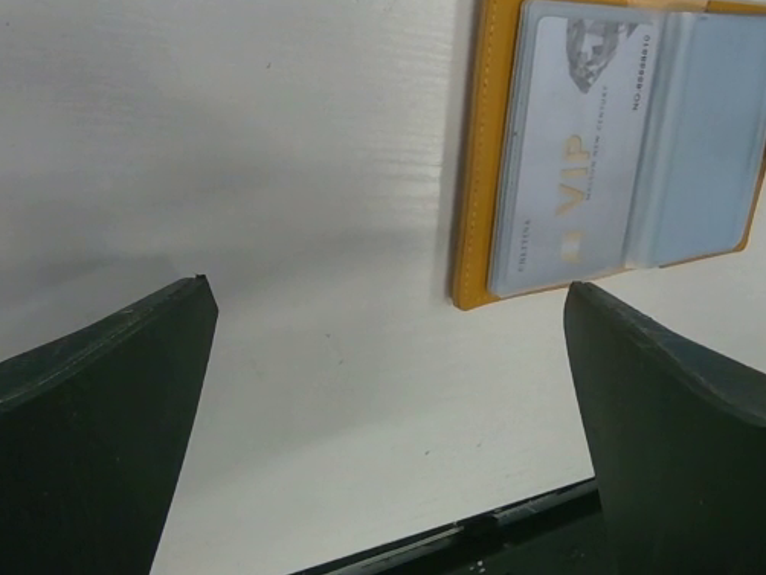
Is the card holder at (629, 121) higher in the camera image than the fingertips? Yes.
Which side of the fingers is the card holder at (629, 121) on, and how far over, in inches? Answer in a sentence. The lateral offset of the card holder at (629, 121) from the gripper fingertips is 3.1 inches to the right.
